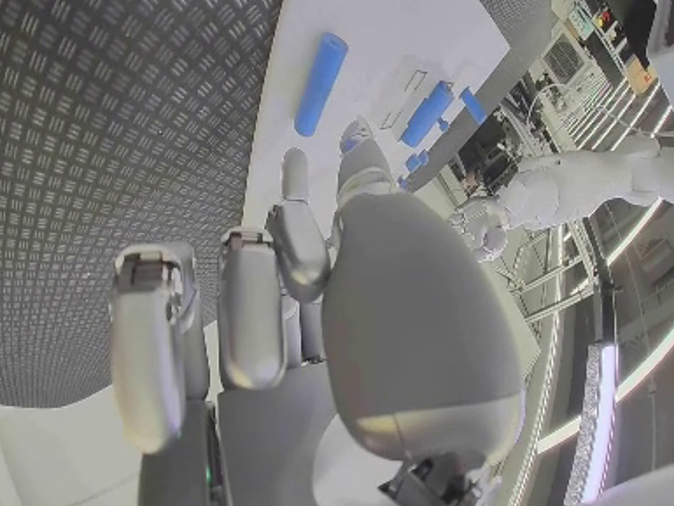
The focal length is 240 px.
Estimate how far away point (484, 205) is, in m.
0.425
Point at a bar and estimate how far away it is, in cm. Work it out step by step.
Location: (319, 84)
Edges: (303, 136), (336, 36)
Apparent span = sqrt((336 - 303)^2 + (136 - 36)^2) = 105 px
Actual span: about 5.0 cm
Distance = focal length * actual span / apparent span = 240 * 5.0 / 105 = 11.4 cm
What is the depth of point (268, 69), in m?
0.107
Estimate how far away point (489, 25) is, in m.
0.196
